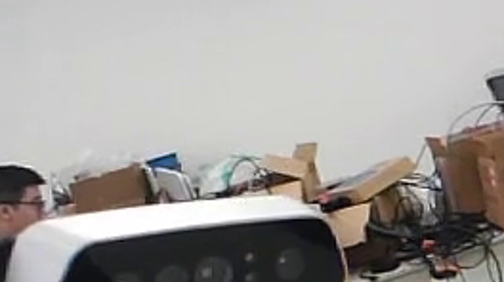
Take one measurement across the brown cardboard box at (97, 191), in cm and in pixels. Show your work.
Physical size ≈ 27.4 cm
Opposite edges: (71, 195), (145, 184)
Size in pixels = √((145 - 71)² + (195 - 184)²) = 75 px
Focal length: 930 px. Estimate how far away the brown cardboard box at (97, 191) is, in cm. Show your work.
Depth = focal length · physical size / size in pixels = 930 · 27.4 / 75 = 339.8 cm
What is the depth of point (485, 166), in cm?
256.6
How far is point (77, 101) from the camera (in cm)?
373.0
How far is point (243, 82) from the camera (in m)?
3.97
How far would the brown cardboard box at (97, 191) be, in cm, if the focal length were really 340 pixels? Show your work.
Depth = focal length · physical size / size in pixels = 340 · 27.4 / 75 = 124.2 cm
